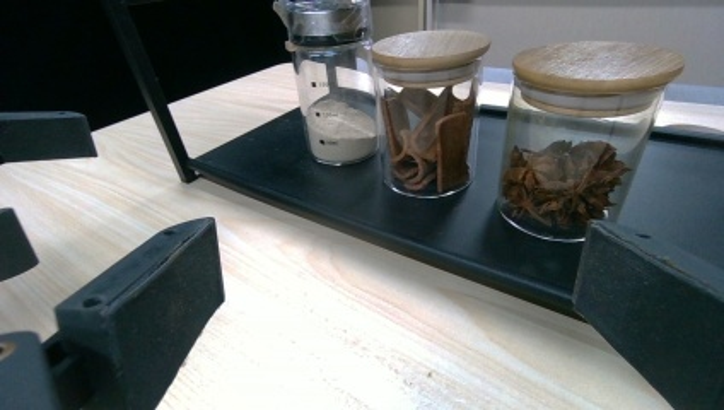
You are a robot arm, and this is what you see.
[request] Quick one: depth of the point at (567,337)?
[reply] roughly 16.0 cm
[request] In the actual world, the point at (692,17) is how far from the point at (408,344)?
[reply] roughly 155.2 cm
[request] Estimate how far from the lens the point at (60,48) is.
[reply] roughly 75.5 cm
[request] Compare the depth of the point at (610,171) and the point at (683,146). Which is farther?
[reply] the point at (683,146)
